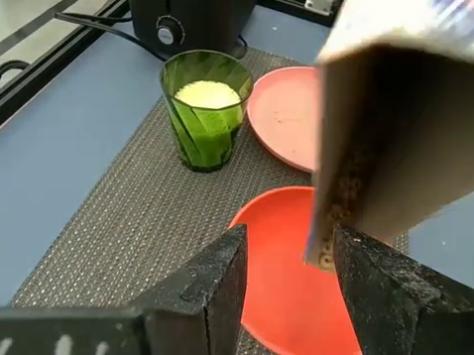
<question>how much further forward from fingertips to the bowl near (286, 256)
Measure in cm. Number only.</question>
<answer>17.9</answer>
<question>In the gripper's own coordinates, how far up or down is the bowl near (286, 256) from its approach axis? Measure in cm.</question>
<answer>down by 12.6</answer>
